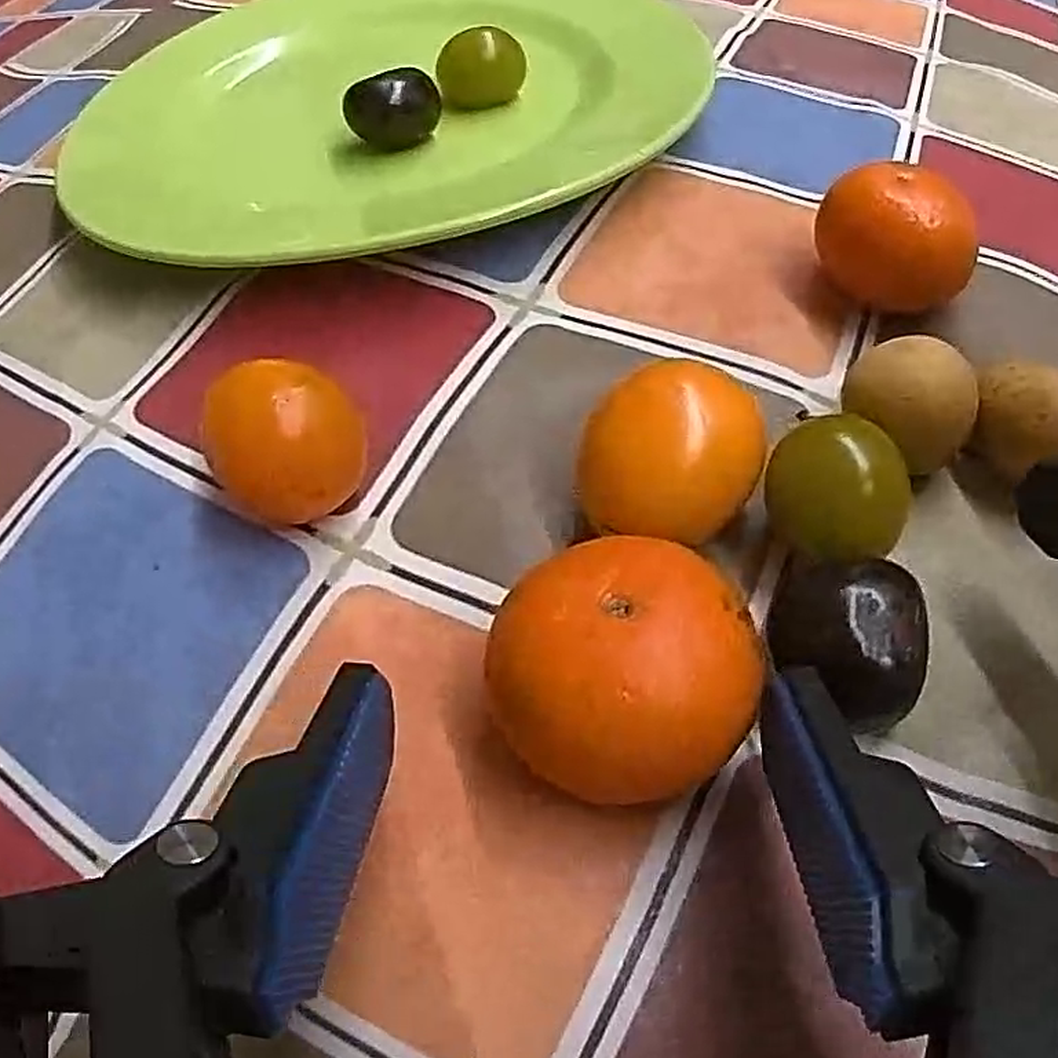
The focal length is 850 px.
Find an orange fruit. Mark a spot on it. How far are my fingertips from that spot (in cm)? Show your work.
Where the fingertips would meet: pixel (574, 689), depth: about 13.1 cm
Orange fruit: pixel (620, 648), depth: about 10.8 cm
Ahead = object depth - fingertip depth = 10.8 - 13.1 = -2.3 cm
Right of the fingertips: about 0.6 cm
Down from the fingertips: about -1.2 cm
Total distance = sqrt(ahead^2 + right^2 + down^2) = sqrt((-2.3)^2 + 0.6^2 + (-1.2)^2) = 2.7 cm
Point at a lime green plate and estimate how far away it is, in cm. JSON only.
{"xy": [214, 150], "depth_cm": 24.7}
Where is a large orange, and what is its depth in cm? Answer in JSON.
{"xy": [896, 230], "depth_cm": 17.5}
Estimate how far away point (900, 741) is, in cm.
13.0
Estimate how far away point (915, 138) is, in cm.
25.7
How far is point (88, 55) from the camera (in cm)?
34.1
